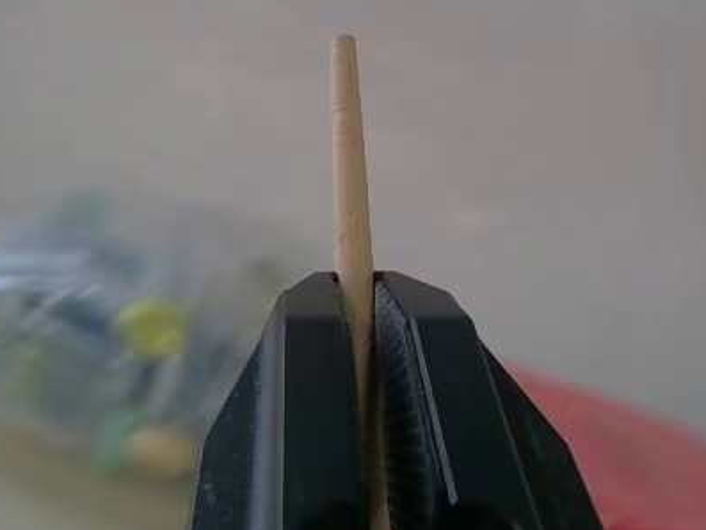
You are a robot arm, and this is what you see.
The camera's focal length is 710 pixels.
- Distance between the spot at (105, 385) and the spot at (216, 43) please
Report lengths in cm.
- 46.9 cm.
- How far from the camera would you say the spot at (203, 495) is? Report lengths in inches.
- 2.4 in.
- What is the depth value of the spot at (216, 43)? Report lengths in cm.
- 75.9 cm.
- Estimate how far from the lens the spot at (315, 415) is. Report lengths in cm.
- 6.4 cm.
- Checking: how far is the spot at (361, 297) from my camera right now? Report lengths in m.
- 0.093 m.
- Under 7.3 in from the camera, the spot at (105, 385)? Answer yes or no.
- No.
